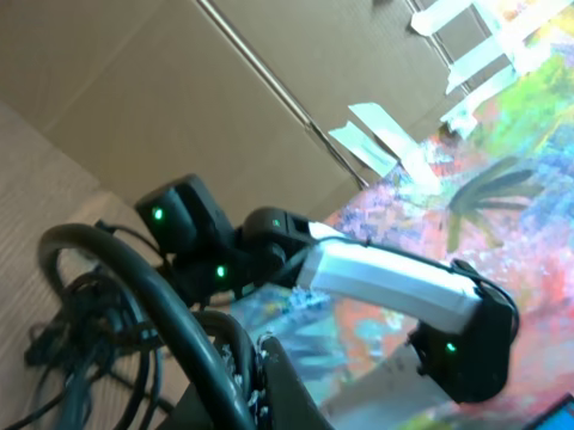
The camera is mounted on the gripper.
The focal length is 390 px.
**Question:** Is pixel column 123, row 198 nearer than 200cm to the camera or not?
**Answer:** yes

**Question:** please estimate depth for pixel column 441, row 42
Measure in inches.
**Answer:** Its depth is about 32.8in.

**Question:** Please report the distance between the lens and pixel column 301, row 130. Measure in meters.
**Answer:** It's about 0.870m away.

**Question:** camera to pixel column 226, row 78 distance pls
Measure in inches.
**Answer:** I'd estimate 31.3in.

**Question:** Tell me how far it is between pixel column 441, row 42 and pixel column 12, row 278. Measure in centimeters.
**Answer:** My estimate is 89.6cm.

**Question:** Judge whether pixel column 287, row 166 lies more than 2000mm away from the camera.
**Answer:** no

